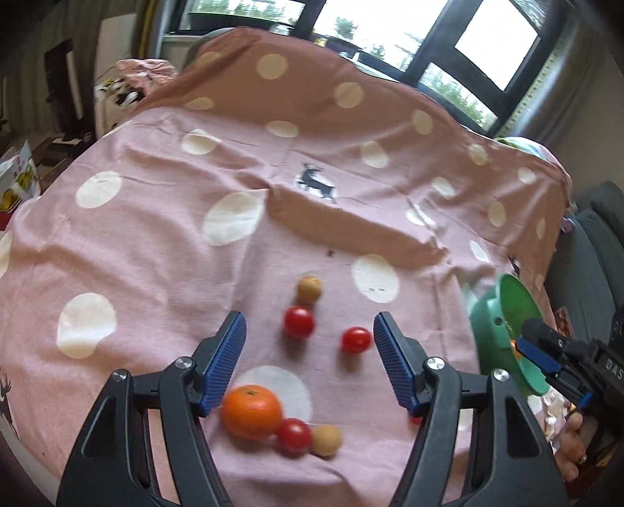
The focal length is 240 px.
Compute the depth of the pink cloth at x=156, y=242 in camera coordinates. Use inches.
About 8.2 in.
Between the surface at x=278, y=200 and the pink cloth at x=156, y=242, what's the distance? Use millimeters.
Roughly 147 mm in a straight line.
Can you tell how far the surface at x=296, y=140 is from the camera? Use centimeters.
It's 43.3 cm away.
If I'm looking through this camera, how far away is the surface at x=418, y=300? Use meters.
Depth: 0.291 m.
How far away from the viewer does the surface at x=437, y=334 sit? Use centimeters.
Around 25.9 cm.
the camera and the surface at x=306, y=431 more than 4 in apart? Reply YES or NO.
YES.
